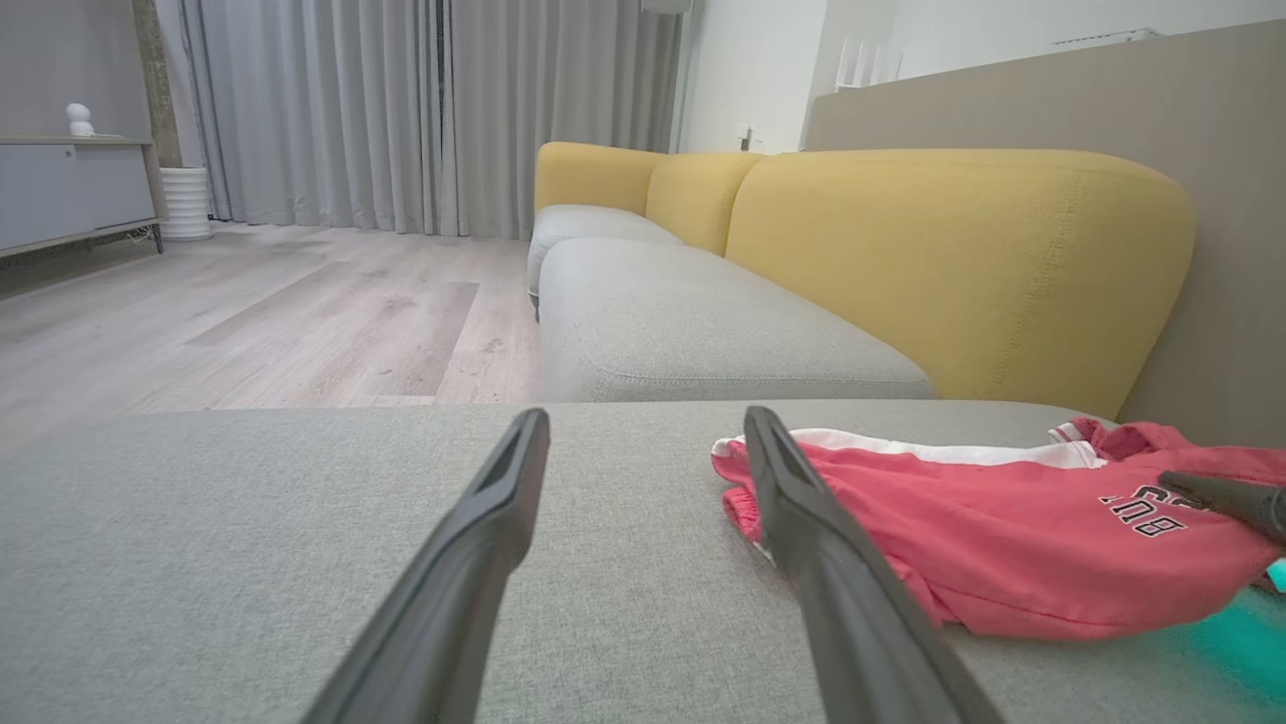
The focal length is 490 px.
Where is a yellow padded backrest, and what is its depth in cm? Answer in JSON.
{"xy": [998, 257], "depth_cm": 68.9}
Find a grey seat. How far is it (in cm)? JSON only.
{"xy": [212, 531], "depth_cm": 24.2}
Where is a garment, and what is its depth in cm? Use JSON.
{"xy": [1042, 546], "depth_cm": 21.9}
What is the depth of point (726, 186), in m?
1.660
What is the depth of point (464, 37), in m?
2.964
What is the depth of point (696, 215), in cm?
187.4
